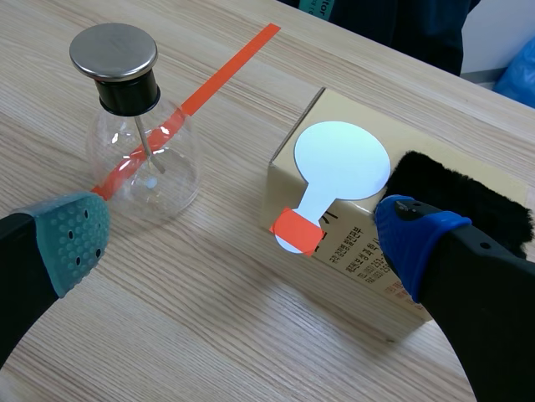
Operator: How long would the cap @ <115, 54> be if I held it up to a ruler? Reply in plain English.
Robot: Based on the photo, the length of the cap @ <115, 54> is estimated at 5.8 cm.
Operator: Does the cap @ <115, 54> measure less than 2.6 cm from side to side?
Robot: no
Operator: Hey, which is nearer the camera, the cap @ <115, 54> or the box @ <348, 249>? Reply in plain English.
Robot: Checking the cap @ <115, 54> against the box @ <348, 249>, the one with less depth is the cap.
